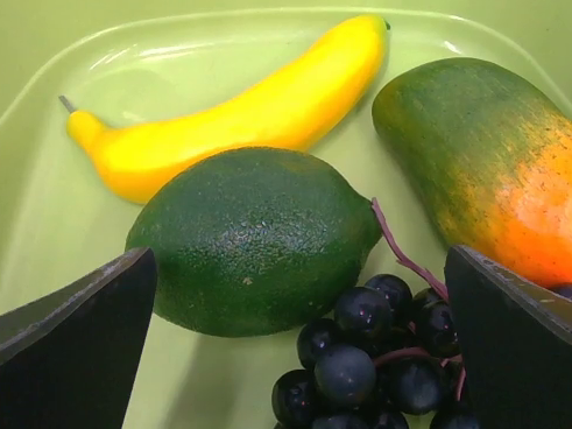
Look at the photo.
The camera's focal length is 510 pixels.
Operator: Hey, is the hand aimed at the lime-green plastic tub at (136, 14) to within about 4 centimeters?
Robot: No.
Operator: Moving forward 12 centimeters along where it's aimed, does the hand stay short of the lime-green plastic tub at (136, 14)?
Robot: Yes.
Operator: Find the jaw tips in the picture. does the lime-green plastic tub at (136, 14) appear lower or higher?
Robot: Higher.
